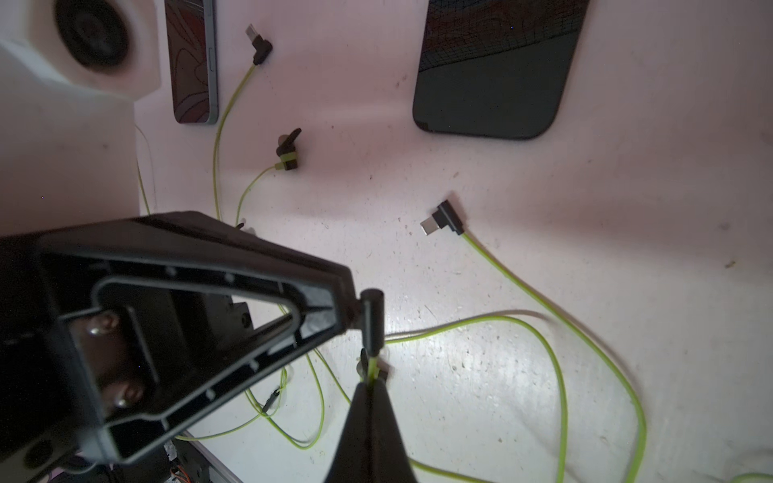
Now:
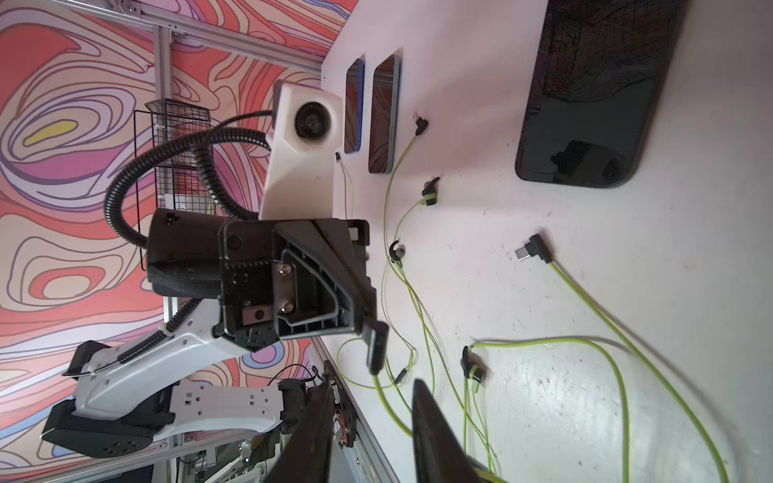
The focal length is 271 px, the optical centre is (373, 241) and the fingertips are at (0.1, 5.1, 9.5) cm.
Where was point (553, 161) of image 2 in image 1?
[460, 107]
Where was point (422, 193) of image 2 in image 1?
[276, 153]
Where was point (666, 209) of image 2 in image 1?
[586, 163]
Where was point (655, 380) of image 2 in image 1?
[577, 343]
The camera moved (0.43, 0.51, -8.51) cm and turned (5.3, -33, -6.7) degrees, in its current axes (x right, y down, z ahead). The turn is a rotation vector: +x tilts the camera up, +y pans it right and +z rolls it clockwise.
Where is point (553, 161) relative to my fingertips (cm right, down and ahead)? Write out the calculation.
Same point in image 1: (460, 107)
Lens distortion: small
With the camera's turn undone = (460, 107) rotated by (-5.3, 33, 6.7) degrees = (717, 106)
Disparity in x = 717 − 553 = 164 px
Pixels from centre = 717 − 373 = 344 px
Depth = (focal length × move right − pixels from centre × move ahead) ÷ disparity = (271 × 0.43 − 344 × (-8.51)) ÷ 164 = (116.53 − (-2927.44)) ÷ 164 = 3043.97 ÷ 164 = 18.6 cm
Right of the camera ≈ 12.4 cm
Down from the camera ≈ -5.1 cm
Offset = (right, down, depth) − fingertips = (12.4, -5.1, 18.6) − (0.1, 5.1, 9.5) = (12.3, -10.2, 9.1) cm
Would closing now pinch that exact spot? no
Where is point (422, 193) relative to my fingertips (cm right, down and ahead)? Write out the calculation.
Same point in image 1: (276, 153)
Lens distortion: small
With the camera's turn undone = (276, 153) rotated by (-5.3, 33, 6.7) degrees = (446, 181)
Disparity in x = 446 − 422 = 24 px
Pixels from centre = 446 − 373 = 73 px
Depth = (focal length × move right − pixels from centre × move ahead) ÷ disparity = (271 × 0.43 − 73 × (-8.51)) ÷ 24 = (116.53 − (-621.23)) ÷ 24 = 737.76 ÷ 24 = 30.7 cm
Right of the camera ≈ 5.5 cm
Down from the camera ≈ -5.0 cm
Offset = (right, down, depth) − fingertips = (5.5, -5.0, 30.7) − (0.1, 5.1, 9.5) = (5.4, -10.1, 21.2) cm
Would closing now pinch that exact spot? no
